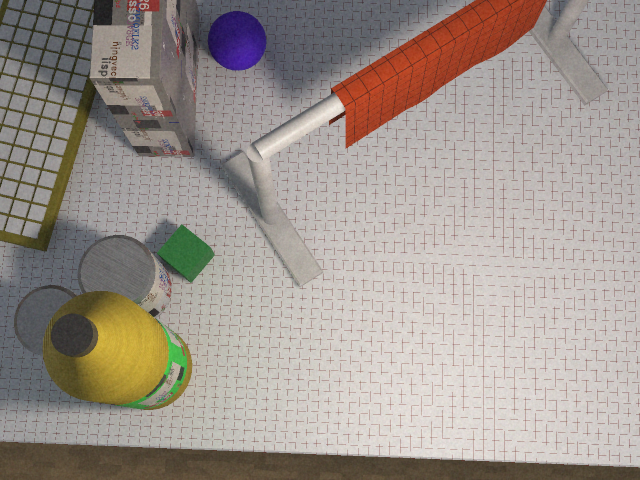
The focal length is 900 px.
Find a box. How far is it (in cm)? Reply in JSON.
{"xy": [148, 71], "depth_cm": 77.8}
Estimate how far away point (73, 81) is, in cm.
99.6
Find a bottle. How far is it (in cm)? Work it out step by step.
Pixel: (115, 353)
Edge pixels: (109, 403), (127, 298)
Span in pixels = sqrt((127 - 109)^2 + (403 - 298)^2) = 107 px
Real span: about 8.3 cm
Distance = focal length * real span / span in pixels = 900 * 8.3 / 107 = 69.8 cm
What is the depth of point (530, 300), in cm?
96.4
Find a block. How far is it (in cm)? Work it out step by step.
Pixel: (186, 253)
Edge pixels: (169, 239), (203, 267)
Span in pixels = sqrt((203 - 169)^2 + (267 - 239)^2) = 44 px
Real span: about 4.6 cm
Distance = focal length * real span / span in pixels = 900 * 4.6 / 44 = 94.1 cm
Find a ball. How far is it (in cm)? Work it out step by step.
Pixel: (237, 40)
Edge pixels: (237, 11), (237, 70)
Span in pixels = 70 - 11 = 59 px
Real span: about 6.2 cm
Distance = focal length * real span / span in pixels = 900 * 6.2 / 59 = 94.6 cm
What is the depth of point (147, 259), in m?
0.859
